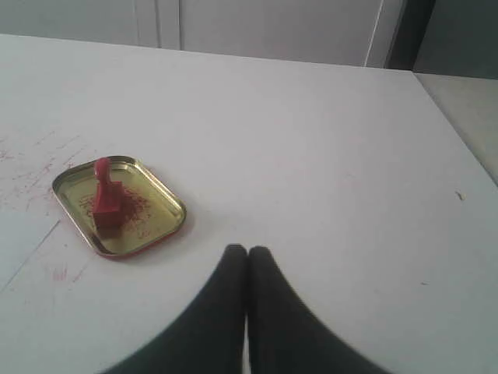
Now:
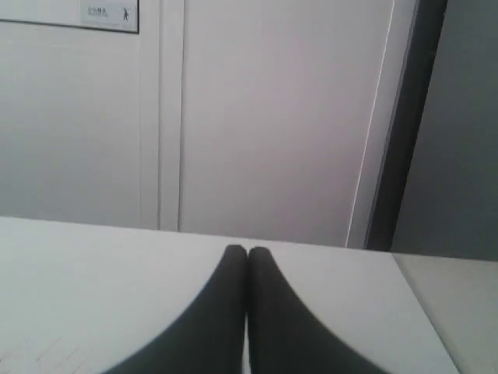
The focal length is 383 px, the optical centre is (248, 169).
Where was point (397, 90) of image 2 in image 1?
out of view
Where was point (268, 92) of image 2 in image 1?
out of view
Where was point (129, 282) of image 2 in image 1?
[130, 88]
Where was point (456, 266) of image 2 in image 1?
[484, 85]
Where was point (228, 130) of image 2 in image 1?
out of view
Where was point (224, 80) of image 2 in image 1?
out of view
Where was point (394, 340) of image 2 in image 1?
[413, 139]
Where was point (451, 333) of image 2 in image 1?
[474, 136]
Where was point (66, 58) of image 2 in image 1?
out of view
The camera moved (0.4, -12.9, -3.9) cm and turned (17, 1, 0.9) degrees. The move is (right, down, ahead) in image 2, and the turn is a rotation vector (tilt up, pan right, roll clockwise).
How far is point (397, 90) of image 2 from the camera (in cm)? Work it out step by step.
In image 1: out of view, so can't triangulate
Depth by eye ≈ 101.1 cm
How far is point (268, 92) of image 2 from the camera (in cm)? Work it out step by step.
In image 1: out of view, so can't triangulate
Depth by eye ≈ 106.0 cm
